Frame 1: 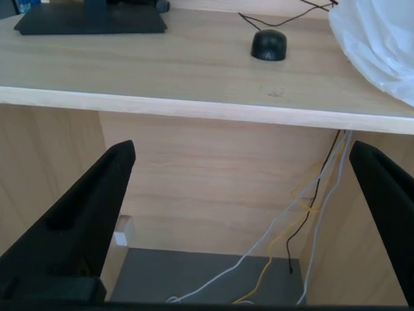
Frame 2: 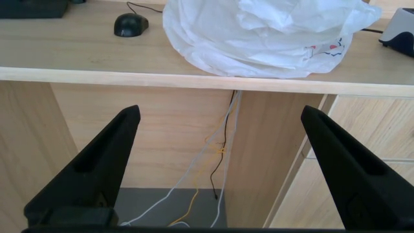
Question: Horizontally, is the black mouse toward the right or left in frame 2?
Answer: Left

